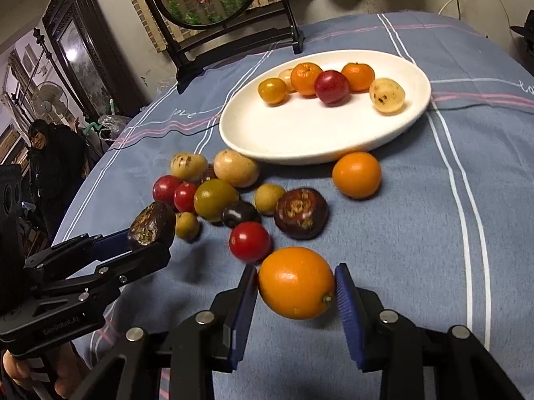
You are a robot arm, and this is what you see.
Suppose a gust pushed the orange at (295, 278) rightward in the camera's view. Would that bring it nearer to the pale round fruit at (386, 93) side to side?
yes
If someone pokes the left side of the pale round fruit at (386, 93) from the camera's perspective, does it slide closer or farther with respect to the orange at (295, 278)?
farther
